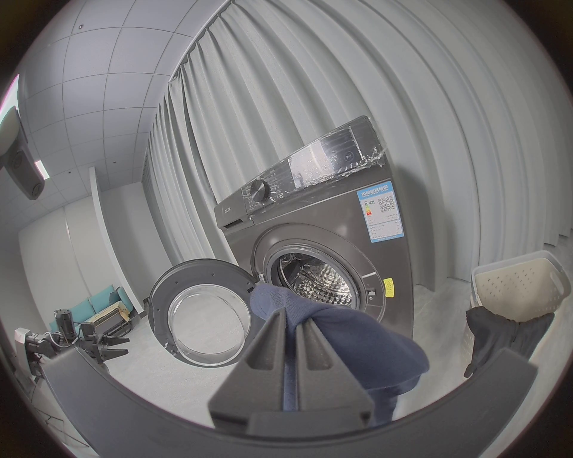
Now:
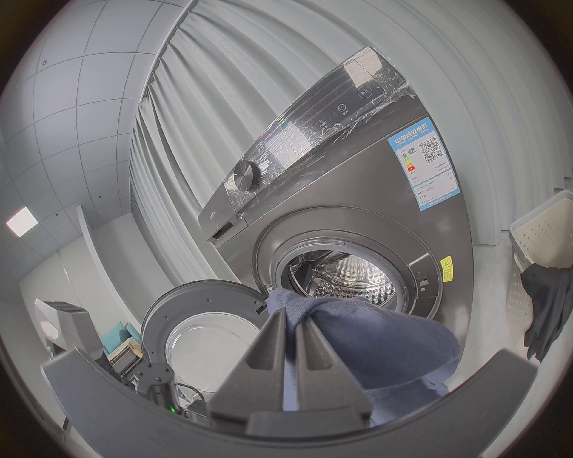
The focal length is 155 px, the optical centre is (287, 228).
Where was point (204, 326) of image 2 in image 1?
[205, 294]
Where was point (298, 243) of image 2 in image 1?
[288, 245]
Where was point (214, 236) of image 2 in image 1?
[225, 226]
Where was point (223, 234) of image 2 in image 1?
[233, 226]
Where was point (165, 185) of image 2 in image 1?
[182, 166]
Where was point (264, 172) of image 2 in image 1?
[273, 192]
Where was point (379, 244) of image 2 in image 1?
[342, 258]
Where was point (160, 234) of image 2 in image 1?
[168, 209]
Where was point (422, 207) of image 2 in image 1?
[372, 240]
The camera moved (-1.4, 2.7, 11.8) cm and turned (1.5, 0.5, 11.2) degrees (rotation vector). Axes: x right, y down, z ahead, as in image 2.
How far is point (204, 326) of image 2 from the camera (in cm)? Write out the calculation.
Match in image 1: (205, 294)
Lens distortion: too large to triangulate
Estimated depth ~ 33.8 cm
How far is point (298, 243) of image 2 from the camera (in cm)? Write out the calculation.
Match in image 1: (288, 245)
Lens distortion: small
Corrected for the turn = (288, 245) rotated by (-1.5, -0.5, -11.2) degrees = (290, 249)
Parallax in x = 290 - 298 = -8 px, too small to triangulate
Estimated depth ~ 31.3 cm
